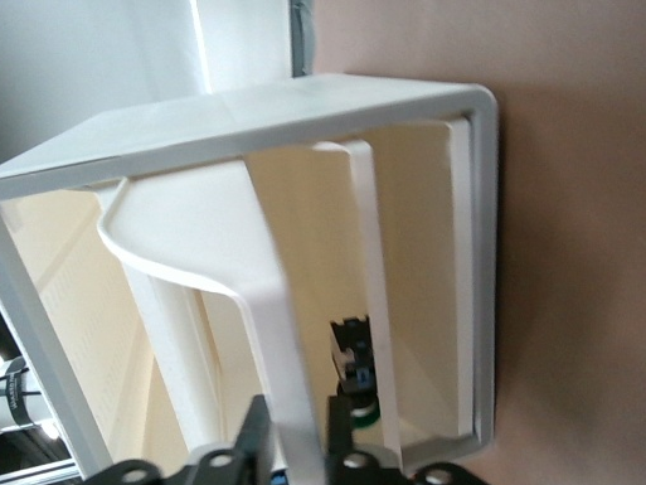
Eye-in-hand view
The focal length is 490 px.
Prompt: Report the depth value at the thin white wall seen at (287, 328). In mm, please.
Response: 139 millimeters.

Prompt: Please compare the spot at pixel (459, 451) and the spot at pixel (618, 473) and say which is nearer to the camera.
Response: The spot at pixel (618, 473).

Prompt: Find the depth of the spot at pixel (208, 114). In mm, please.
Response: 363 millimeters.

